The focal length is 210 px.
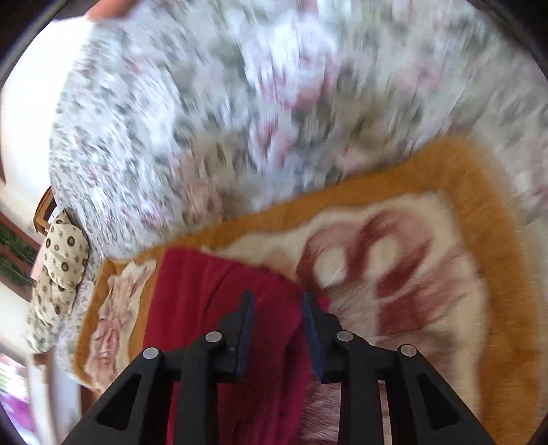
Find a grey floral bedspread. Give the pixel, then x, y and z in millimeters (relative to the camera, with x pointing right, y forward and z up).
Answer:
(240,120), at (-45, 232, 154)

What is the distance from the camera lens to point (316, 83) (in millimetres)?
179

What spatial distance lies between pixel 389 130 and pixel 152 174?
0.38m

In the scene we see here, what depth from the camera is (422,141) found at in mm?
176

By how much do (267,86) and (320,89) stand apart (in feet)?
0.21

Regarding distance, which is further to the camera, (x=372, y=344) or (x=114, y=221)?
(x=114, y=221)

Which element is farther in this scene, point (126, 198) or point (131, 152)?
point (126, 198)

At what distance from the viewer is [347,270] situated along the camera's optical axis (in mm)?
181

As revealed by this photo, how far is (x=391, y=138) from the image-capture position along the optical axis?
0.19 meters

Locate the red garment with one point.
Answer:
[206, 308]

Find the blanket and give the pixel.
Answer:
(480, 274)

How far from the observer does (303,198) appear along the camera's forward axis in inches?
10.90

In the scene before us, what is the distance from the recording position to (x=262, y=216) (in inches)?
12.03

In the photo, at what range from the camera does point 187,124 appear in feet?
0.84

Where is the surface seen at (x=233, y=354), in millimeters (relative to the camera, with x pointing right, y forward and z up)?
(-16, 70, -42)

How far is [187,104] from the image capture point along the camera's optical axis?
23.7 cm

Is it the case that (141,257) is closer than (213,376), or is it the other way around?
(213,376)

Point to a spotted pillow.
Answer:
[58, 281]

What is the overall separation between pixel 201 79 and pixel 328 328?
31.5 centimetres

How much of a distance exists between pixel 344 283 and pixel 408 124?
185 mm

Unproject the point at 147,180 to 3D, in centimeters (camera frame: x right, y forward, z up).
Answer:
(-24.1, 33.3, 11.7)
